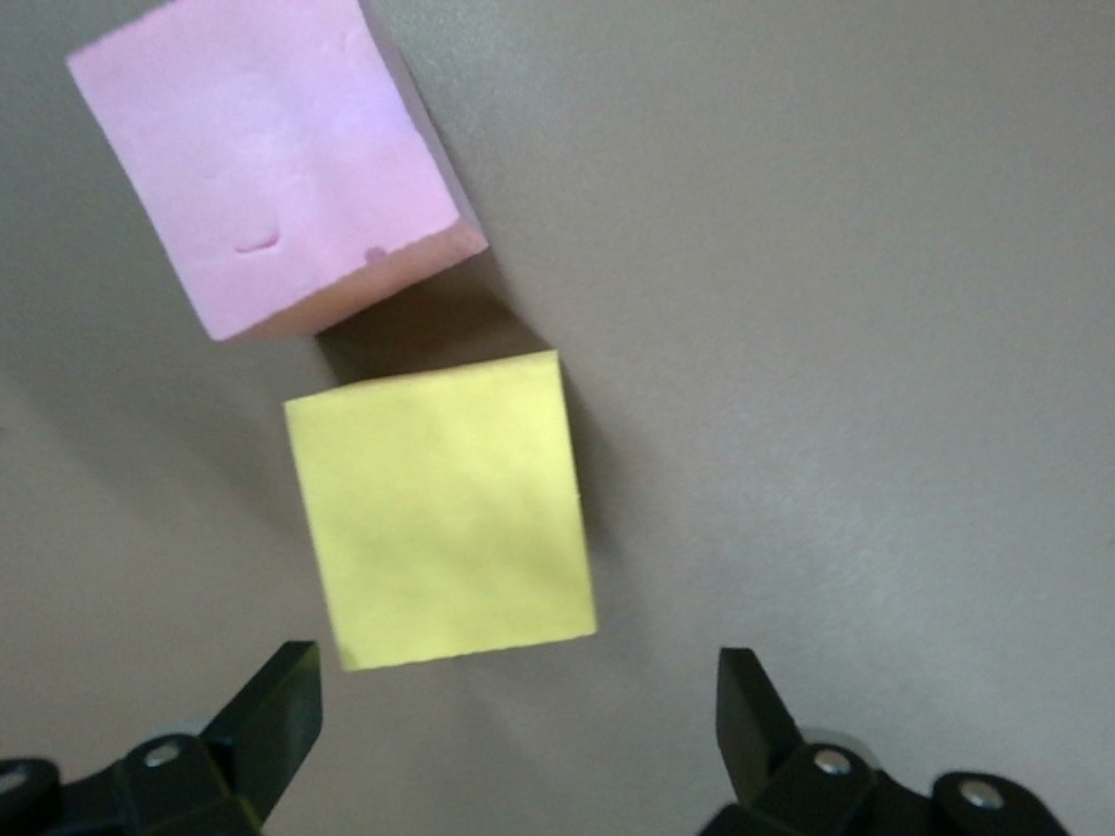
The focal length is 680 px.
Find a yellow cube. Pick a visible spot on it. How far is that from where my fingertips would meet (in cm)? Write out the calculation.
Where the fingertips would meet: pixel (520, 680), depth ≈ 16.4 cm
Yellow cube: pixel (445, 509), depth ≈ 14.2 cm
Forward = object depth - fingertip depth = 14.2 - 16.4 = -2.2 cm
Right of the fingertips ≈ -1.4 cm
Down from the fingertips ≈ -4.5 cm
Total distance = √(forward² + right² + down²) = √((-2.2)² + (-1.4)² + (-4.5)²) = 5.2 cm
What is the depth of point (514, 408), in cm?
14.0
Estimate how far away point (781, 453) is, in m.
0.203
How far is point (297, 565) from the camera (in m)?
0.209
